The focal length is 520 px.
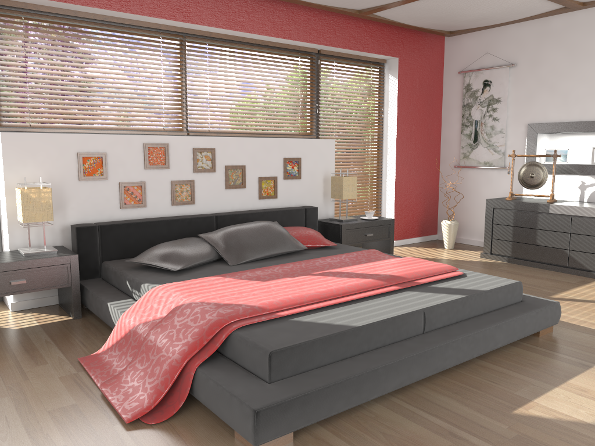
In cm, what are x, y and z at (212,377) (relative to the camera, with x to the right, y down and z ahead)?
(-34, 61, 205)

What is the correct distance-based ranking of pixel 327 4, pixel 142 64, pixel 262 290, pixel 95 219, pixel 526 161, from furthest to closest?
pixel 526 161 > pixel 327 4 > pixel 142 64 > pixel 95 219 > pixel 262 290

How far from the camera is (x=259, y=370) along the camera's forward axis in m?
2.05

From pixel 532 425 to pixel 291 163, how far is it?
322 cm

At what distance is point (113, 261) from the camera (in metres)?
3.64

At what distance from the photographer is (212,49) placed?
4494 mm

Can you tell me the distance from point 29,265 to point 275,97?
278cm

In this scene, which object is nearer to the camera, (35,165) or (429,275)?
(429,275)

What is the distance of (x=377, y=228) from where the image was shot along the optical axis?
4.97 m

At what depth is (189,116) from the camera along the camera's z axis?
4.44 m

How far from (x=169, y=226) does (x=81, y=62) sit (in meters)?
1.41

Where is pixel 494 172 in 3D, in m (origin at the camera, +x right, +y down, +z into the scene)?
(2.19, -0.56, 5.73)

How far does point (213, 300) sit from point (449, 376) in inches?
47.2

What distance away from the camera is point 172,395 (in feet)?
7.12

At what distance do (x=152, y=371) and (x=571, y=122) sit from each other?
460 centimetres

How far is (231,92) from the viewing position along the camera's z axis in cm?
465

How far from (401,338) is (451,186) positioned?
409cm

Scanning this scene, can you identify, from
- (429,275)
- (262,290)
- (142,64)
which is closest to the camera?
(262,290)

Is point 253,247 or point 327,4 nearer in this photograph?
point 253,247

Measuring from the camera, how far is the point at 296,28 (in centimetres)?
478

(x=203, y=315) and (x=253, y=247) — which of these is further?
(x=253, y=247)

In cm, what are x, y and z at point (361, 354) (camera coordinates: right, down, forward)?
(28, 58, 228)

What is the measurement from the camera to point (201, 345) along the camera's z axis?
219 cm
